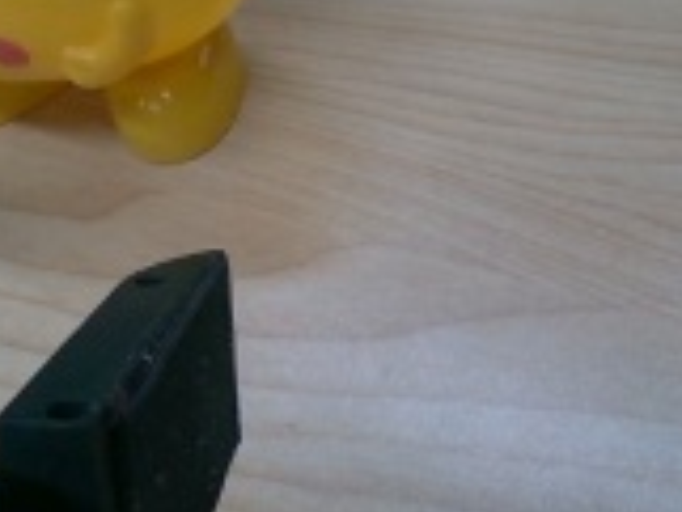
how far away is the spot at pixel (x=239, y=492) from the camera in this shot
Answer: 17 centimeters
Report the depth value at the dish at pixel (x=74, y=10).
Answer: 18 centimeters
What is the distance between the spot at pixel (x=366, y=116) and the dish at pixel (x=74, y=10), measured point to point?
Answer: 7 centimeters
